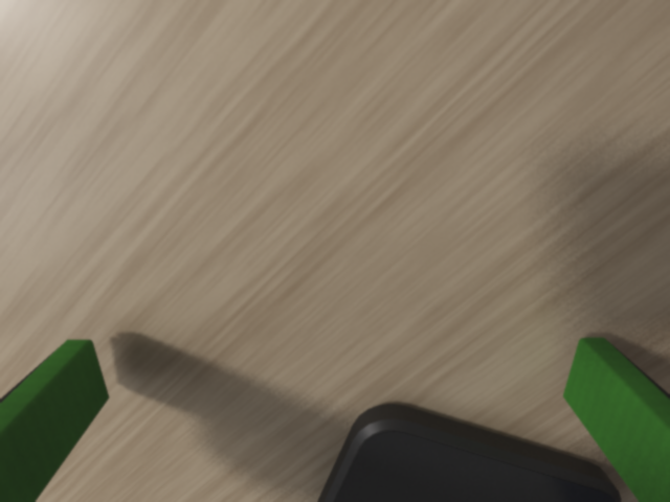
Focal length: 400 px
Estimate how far point <200, 21> lies from point <210, 395> in the physical scene. About 8 centimeters.
Using depth, how far is point <441, 168> from point <556, 63>? About 3 centimeters.
the depth at point <185, 135>? About 8 centimeters.
depth check: point <144, 344> beyond point <200, 21>? Yes.
Can you estimate how far point <583, 231> is from point <185, 135>? About 8 centimeters.
